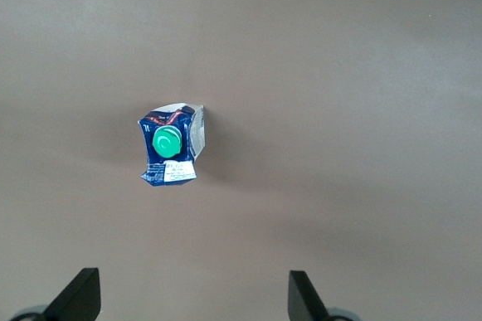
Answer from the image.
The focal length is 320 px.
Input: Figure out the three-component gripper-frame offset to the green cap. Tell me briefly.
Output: The green cap is 1.6 inches to the left, 2.5 inches up and 7.5 inches forward.
